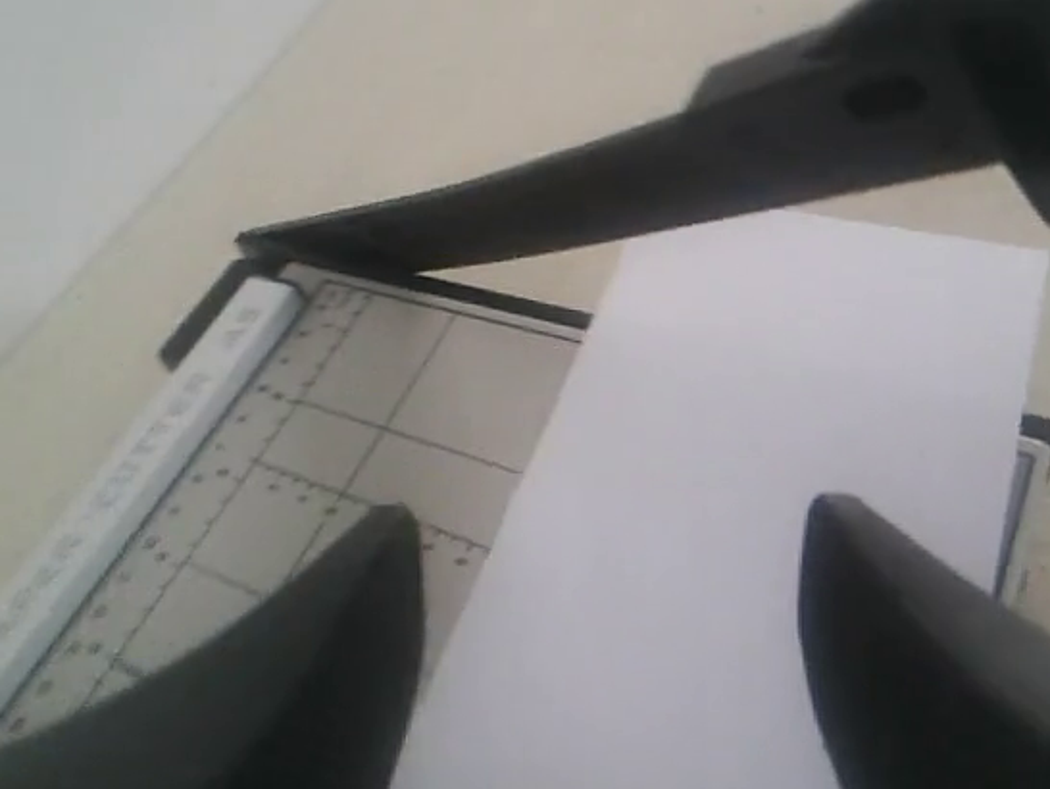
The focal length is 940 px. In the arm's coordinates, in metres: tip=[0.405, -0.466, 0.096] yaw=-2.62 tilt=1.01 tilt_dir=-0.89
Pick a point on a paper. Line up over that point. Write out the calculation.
Paper: pixel (775, 358)
Spot straight below the gripper: (717, 759)
Error right in the picture ≈ 0.020 m
Error up in the picture ≈ 0.093 m
Picture right, in the arm's axes = (cos(yaw), sin(yaw)) = (cos(-2.62), sin(-2.62)) = (-0.867, -0.498)
Picture up, in the arm's axes = (-sin(yaw), cos(yaw)) = (0.498, -0.867)
Move = error right × picture right + error up × picture up = 0.020 × (-0.867, -0.498) + 0.093 × (0.498, -0.867) = (0.029, -0.091) m
Goal = tip + move = (0.405, -0.466) + (0.029, -0.091) = (0.434, -0.557) m
Length of the move = √(0.029² + (-0.091)²) = 0.096 m
Lined up before moving (within 0.02 m)? 0.096 ≥ 0.02, so no
